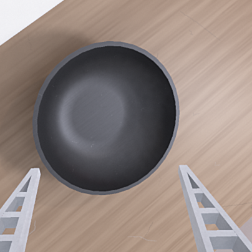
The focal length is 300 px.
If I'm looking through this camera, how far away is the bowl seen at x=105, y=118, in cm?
around 24.0 centimeters
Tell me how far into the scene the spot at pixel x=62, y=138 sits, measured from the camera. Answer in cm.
around 22.6 centimeters
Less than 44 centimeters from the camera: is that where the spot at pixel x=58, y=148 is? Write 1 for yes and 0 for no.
1
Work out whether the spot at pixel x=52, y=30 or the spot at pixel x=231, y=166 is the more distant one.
the spot at pixel x=231, y=166
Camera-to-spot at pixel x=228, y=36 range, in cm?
around 27.6 centimeters
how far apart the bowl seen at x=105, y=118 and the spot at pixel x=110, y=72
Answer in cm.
around 3.7 centimeters
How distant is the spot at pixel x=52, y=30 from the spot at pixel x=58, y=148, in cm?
around 8.6 centimeters
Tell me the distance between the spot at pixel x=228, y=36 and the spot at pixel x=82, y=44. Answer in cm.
around 13.8 centimeters
